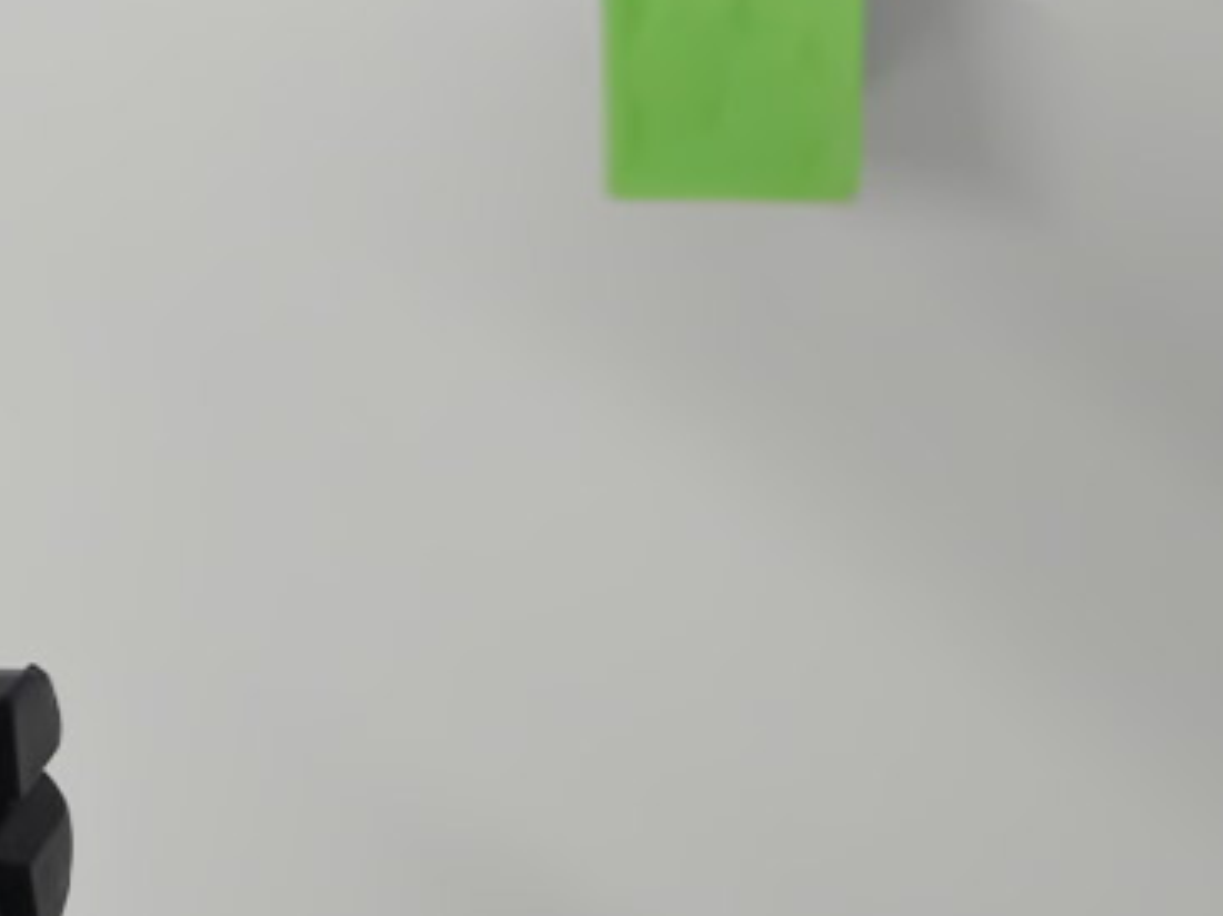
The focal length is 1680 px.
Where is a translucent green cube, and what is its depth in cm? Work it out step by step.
Location: (734, 14)
Opposite edges: (608, 56), (861, 56)
Span in pixels = 861 - 608 = 253 px
Real span ≈ 5.3 cm
Distance = focal length * real span / span in pixels = 1680 * 5.3 / 253 = 35.2 cm
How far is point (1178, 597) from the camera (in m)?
0.504
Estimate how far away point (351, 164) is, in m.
0.465
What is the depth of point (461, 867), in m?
0.529
